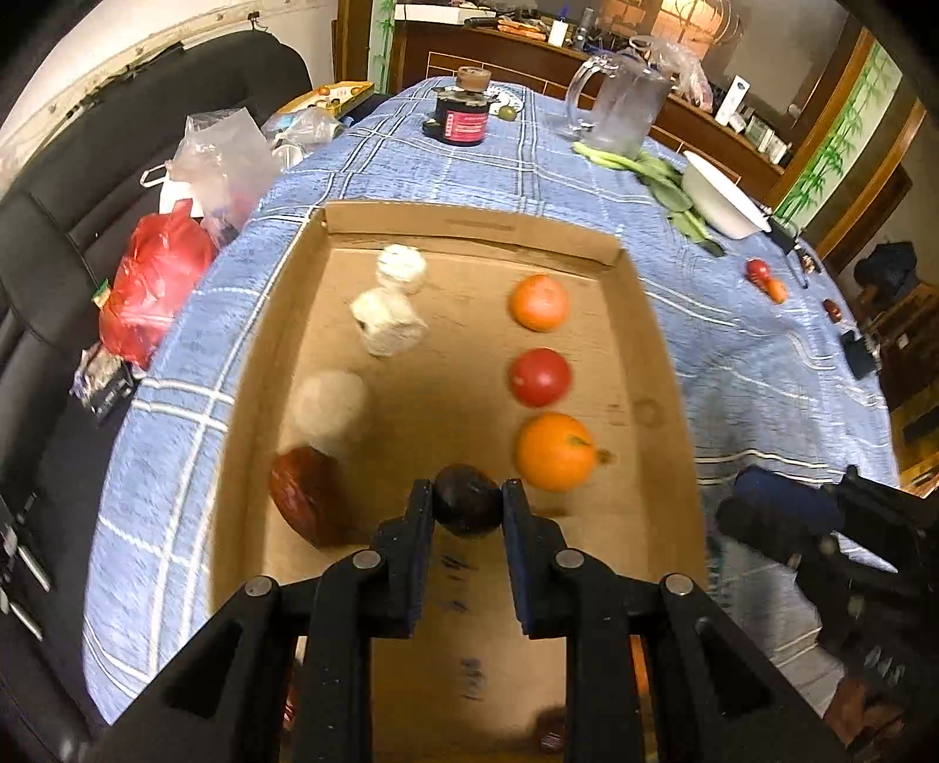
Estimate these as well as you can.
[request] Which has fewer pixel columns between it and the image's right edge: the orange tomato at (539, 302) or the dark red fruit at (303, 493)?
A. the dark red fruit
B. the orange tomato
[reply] B
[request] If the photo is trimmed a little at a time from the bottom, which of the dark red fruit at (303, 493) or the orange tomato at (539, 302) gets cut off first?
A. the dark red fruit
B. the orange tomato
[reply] A
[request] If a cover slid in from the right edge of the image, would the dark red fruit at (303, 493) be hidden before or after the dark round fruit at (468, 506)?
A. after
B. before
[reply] A
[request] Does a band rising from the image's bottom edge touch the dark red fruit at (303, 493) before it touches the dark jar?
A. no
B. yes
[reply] B
